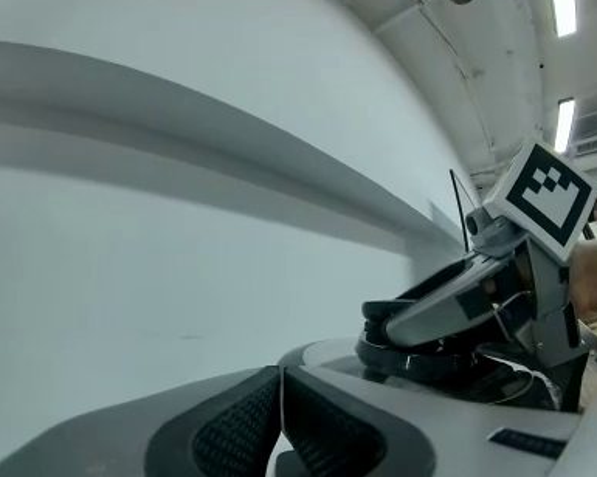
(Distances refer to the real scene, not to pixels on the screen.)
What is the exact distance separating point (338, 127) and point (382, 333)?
0.600 meters

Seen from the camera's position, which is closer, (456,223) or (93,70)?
(93,70)

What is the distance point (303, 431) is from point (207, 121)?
1.659ft

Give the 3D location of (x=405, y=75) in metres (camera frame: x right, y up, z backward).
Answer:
(0.916, 1.377, -1.703)

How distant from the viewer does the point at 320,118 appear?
57.4 cm

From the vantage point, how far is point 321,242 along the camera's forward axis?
717 millimetres

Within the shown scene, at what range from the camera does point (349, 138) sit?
0.655 metres

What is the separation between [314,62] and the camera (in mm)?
640

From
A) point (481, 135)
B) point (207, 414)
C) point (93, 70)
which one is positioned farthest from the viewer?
point (481, 135)

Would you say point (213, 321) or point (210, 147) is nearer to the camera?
point (213, 321)

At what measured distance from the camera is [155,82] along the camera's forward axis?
1.028ft

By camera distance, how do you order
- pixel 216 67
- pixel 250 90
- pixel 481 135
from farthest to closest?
pixel 481 135
pixel 250 90
pixel 216 67

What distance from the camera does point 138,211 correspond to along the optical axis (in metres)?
0.389

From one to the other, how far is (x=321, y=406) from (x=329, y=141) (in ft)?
1.950

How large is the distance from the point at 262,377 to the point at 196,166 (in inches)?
19.86

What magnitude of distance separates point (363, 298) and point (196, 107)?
0.757 meters

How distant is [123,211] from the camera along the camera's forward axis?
0.368 meters

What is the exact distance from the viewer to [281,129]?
469mm

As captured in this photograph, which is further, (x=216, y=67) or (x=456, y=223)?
(x=456, y=223)

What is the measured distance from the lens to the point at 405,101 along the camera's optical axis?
52.27 inches

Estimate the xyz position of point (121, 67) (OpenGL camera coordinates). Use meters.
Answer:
(-0.269, 0.278, -0.266)

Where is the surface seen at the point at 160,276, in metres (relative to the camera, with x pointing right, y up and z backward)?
(-0.260, -0.070, -0.394)

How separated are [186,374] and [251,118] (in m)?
0.519
